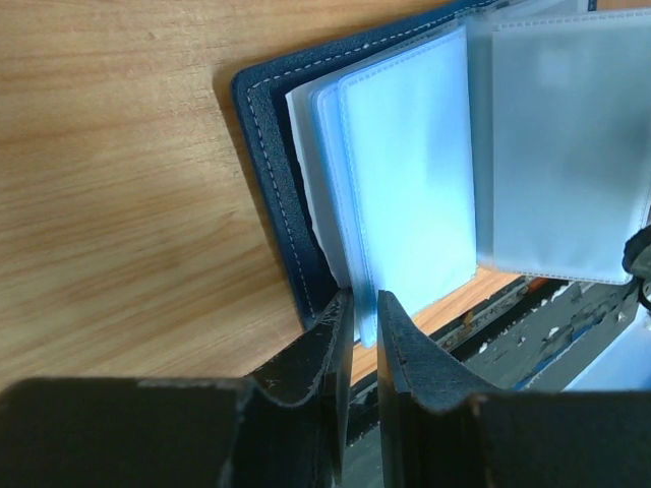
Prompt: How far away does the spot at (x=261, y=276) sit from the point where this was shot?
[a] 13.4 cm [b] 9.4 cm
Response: a

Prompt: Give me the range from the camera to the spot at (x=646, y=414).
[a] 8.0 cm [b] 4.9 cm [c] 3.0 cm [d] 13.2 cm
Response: c

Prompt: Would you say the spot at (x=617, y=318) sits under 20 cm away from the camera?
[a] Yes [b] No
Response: b

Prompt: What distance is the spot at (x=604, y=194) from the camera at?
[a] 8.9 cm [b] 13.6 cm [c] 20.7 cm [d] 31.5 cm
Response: b

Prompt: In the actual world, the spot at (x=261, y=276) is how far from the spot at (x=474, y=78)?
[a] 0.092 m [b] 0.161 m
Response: a

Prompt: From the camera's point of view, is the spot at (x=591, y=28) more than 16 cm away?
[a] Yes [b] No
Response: b

